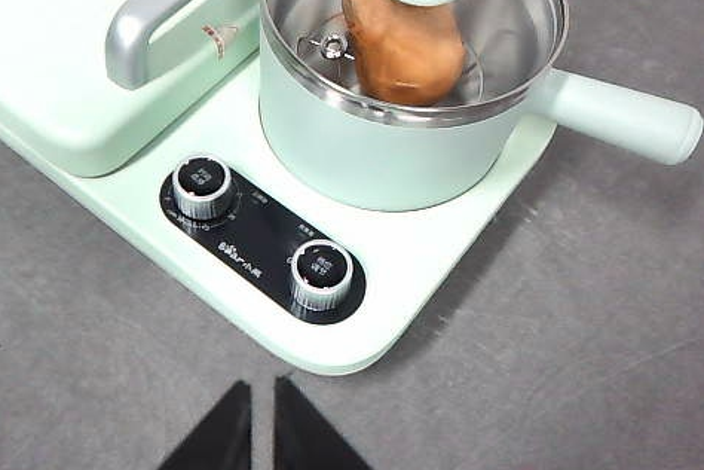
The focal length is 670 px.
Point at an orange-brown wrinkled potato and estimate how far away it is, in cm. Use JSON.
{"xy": [407, 43], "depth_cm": 34.6}
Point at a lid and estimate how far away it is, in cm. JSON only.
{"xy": [12, 29], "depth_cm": 40.6}
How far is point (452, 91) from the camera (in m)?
0.370
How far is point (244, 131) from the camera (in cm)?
41.6
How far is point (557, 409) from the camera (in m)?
0.390
